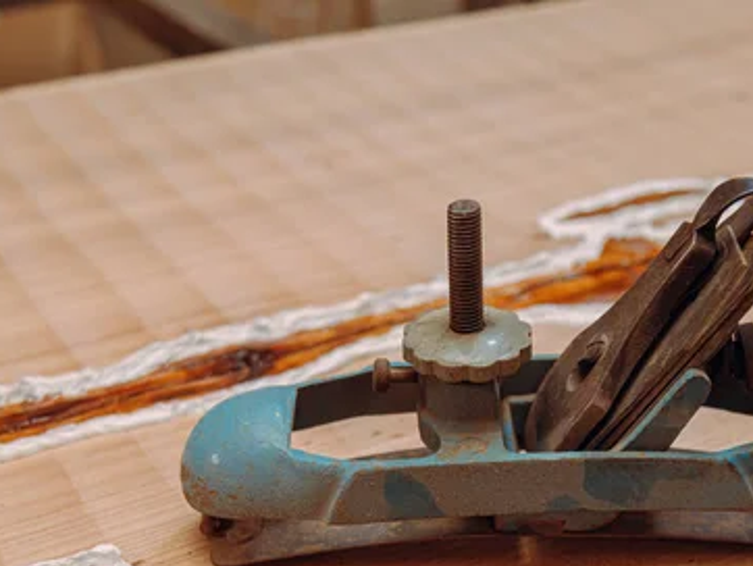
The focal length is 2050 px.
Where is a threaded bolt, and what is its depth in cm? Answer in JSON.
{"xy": [466, 267], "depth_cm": 73.1}
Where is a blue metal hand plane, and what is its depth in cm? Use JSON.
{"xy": [562, 415], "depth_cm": 75.2}
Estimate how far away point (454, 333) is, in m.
0.752
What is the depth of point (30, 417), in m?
0.869
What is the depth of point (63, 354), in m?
0.914
